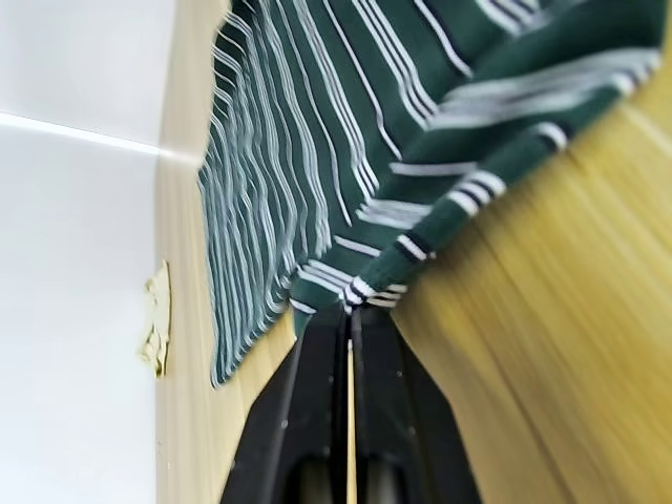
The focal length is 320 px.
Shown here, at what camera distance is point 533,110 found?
0.077 meters

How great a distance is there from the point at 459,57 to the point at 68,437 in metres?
0.788

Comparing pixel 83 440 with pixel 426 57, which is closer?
pixel 426 57

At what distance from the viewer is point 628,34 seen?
2.48 inches

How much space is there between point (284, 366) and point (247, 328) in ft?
0.571

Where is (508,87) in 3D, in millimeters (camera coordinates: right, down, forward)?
(41, -46, 79)

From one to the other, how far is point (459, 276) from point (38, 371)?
79.0 centimetres

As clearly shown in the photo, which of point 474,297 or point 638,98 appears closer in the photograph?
point 638,98

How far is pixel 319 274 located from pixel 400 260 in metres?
0.057

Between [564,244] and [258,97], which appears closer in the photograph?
[564,244]

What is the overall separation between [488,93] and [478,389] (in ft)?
0.270

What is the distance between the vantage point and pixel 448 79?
0.312 feet

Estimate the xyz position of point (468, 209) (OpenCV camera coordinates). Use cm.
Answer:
(3.3, -1.7, 8.3)

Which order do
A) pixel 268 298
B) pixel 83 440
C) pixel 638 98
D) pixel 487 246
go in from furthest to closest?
1. pixel 83 440
2. pixel 268 298
3. pixel 487 246
4. pixel 638 98

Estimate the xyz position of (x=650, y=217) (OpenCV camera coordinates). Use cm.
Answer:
(7.2, -1.3, 7.3)

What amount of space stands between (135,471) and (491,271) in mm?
763

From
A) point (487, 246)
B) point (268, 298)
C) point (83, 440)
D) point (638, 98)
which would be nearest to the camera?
point (638, 98)

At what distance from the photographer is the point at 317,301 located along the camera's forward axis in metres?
0.139

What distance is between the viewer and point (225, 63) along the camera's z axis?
295 millimetres

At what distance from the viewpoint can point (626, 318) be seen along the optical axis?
0.074 meters

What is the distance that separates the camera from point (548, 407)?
82 millimetres

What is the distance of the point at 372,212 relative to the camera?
11.4 centimetres

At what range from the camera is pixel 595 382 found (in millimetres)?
76
